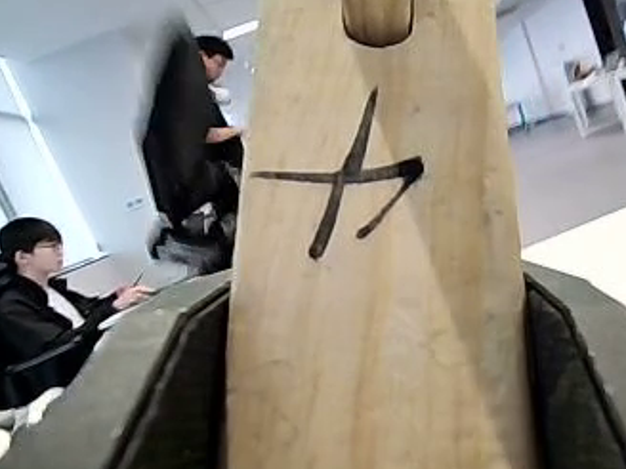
Query: How far would I have to move to get from the held leg @ x=375, y=334 to point x=457, y=456 in a straight line?
Result: 2 centimetres.
Query: How far is the held leg @ x=375, y=334 from where the picture was taken?
[1] 8 centimetres
[2] 5 centimetres
[3] 3 centimetres
Result: [1] 8 centimetres
Query: How far back from the lens is point x=245, y=403?
[1] 4 centimetres
[2] 8 centimetres
[3] 33 centimetres
[4] 16 centimetres
Result: [2] 8 centimetres
Query: Point x=287, y=172 is how far from the camera?
[1] 9 centimetres
[2] 19 centimetres
[3] 42 centimetres
[4] 92 centimetres
Result: [1] 9 centimetres
Query: Could you check if point x=382, y=408 is closer to the camera than 5 centimetres?
[1] No
[2] Yes
Result: [1] No
Query: What's the spatial distance between point x=287, y=172 and point x=382, y=408?
[1] 4 centimetres
[2] 6 centimetres
[3] 8 centimetres
Result: [1] 4 centimetres
Query: how far away is point x=415, y=405 from the camera in this shot
[1] 7 centimetres
[2] 2 centimetres
[3] 3 centimetres
[4] 5 centimetres
Result: [1] 7 centimetres
Query: What's the camera depth reading for point x=403, y=124?
[1] 15 centimetres
[2] 9 centimetres
[3] 27 centimetres
[4] 47 centimetres
Result: [2] 9 centimetres
